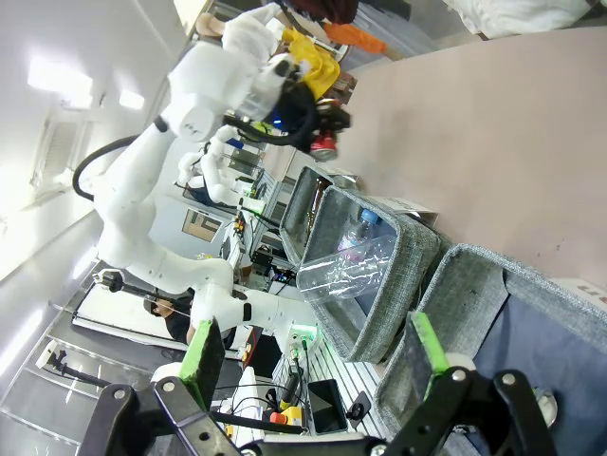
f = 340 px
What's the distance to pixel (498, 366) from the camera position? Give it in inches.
12.3
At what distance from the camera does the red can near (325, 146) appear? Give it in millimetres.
609
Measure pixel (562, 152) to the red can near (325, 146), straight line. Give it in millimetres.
401
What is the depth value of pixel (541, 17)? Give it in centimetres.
39.3
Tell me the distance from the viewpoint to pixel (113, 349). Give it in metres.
3.435
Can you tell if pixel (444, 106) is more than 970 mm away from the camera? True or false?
False.
